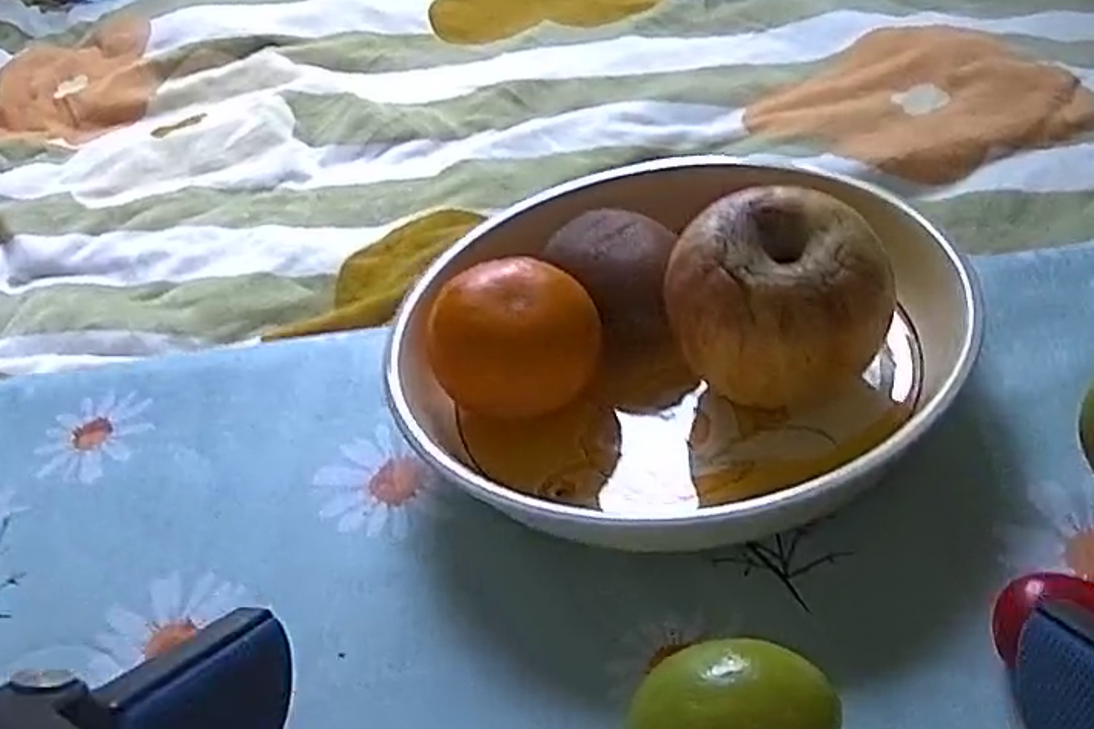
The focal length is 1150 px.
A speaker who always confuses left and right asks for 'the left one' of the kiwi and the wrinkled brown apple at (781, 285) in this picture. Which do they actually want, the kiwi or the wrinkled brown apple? the wrinkled brown apple
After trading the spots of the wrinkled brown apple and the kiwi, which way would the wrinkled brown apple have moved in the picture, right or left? left
